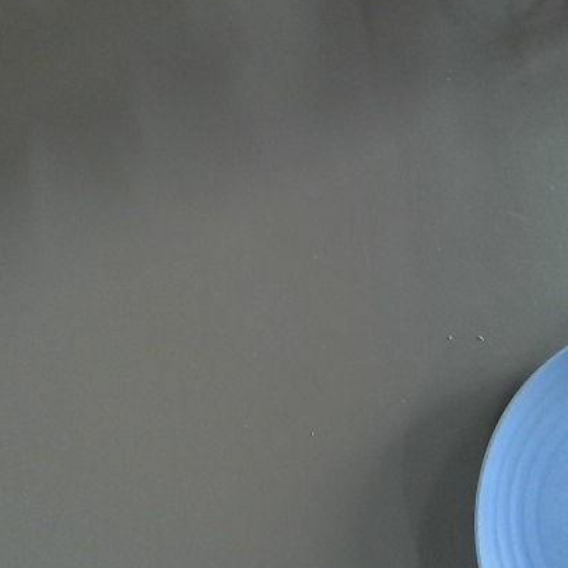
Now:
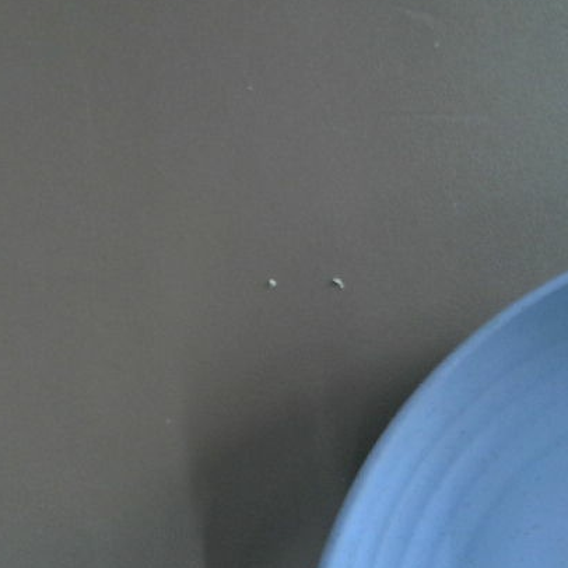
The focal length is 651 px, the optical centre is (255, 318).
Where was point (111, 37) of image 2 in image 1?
[376, 227]
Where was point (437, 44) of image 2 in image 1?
[524, 227]
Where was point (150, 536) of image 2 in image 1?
[394, 455]
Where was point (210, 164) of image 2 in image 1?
[420, 283]
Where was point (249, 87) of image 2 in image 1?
[437, 248]
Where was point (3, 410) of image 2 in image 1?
[329, 393]
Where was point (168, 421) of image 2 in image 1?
[402, 401]
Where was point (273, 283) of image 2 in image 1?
[450, 338]
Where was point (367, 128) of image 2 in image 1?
[492, 266]
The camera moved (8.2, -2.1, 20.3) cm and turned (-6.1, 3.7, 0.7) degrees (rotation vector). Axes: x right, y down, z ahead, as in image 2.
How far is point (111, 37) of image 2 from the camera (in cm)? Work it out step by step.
In image 1: (376, 227)
Lens distortion: small
With the camera's turn undone = (376, 227) rotated by (6.1, -3.7, -0.7) degrees = (333, 155)
Disparity in x = 333 - 111 = 222 px
Pixels from centre = 333 - 255 = 78 px
Depth = (focal length * move right - pixels from centre * move ahead) / disparity = (651 * 8.2 - 78 * 20.3) / 222 = (5338.2 - 1583.4) / 222 = 3754.8 / 222 = 16.9 cm
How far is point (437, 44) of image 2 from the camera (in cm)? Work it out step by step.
In image 1: (524, 227)
Lens distortion: small
With the camera's turn undone = (524, 227) rotated by (6.1, -3.7, -0.7) degrees = (479, 155)
Disparity in y = 155 - 44 = 111 px
Pixels from centre = 155 - 318 = -163 px
Depth = (focal length * move down - pixels from centre * move ahead) / disparity = (651 * (-2.1) - (-163) * 20.3) / 111 = (-1367.1 - (-3308.9)) / 111 = 1941.8 / 111 = 17.5 cm
